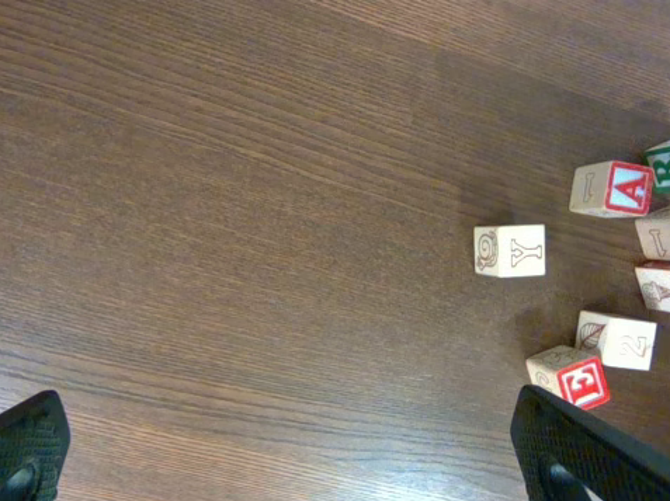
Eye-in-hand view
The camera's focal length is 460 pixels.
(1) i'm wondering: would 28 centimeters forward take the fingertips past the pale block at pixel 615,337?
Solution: yes
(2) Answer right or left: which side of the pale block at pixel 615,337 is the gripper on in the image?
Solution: left
